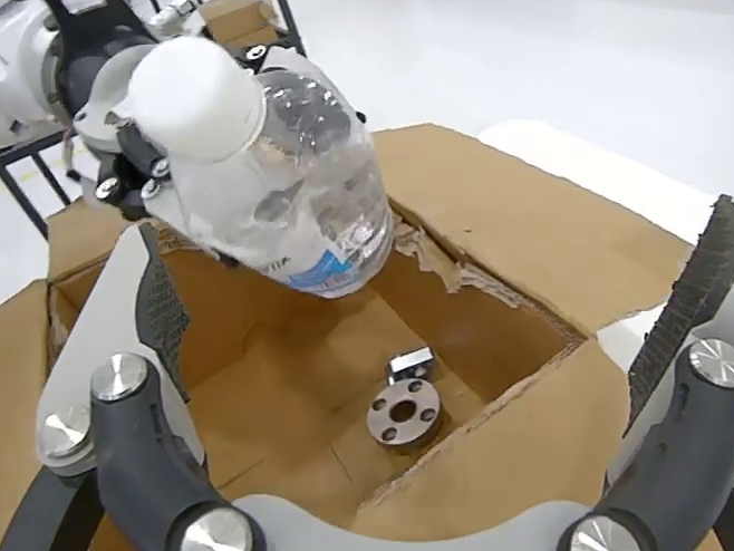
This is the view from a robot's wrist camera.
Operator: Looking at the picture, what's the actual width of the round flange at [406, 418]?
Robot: About 5.5cm.
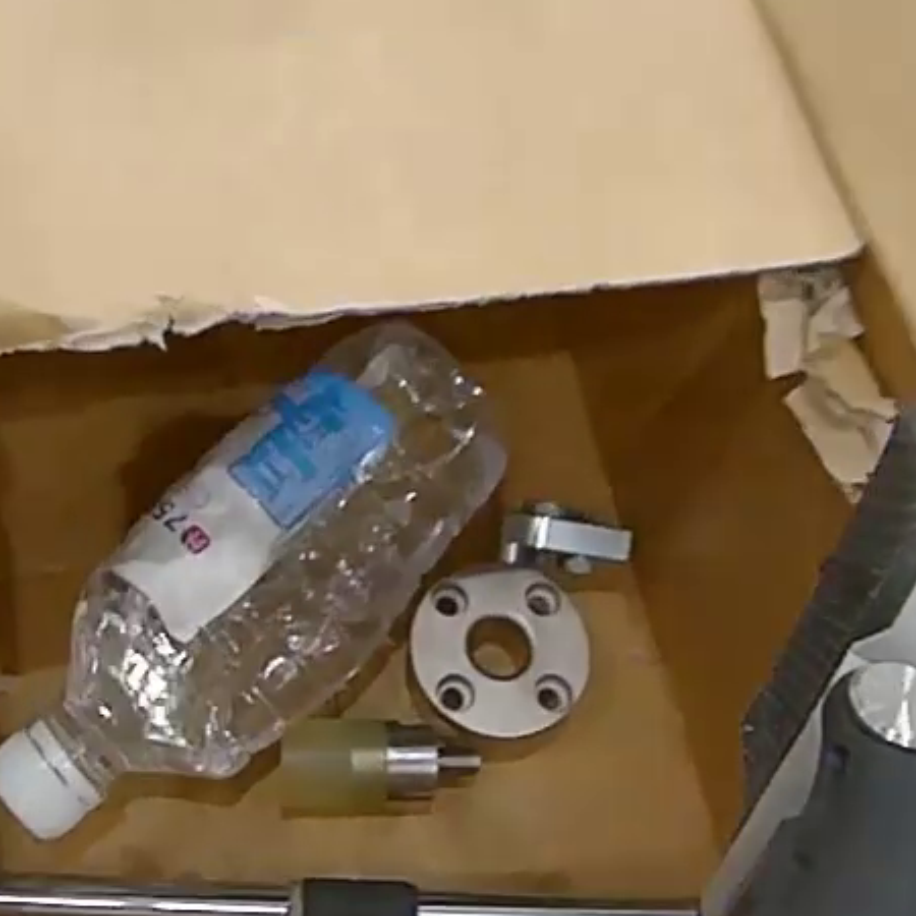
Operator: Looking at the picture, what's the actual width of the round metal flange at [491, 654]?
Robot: About 5.9cm.
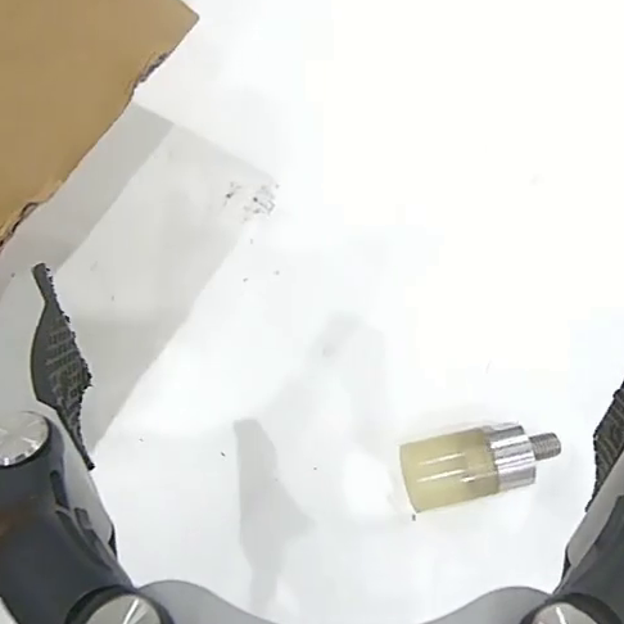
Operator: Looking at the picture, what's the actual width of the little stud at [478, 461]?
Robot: About 2.6cm.
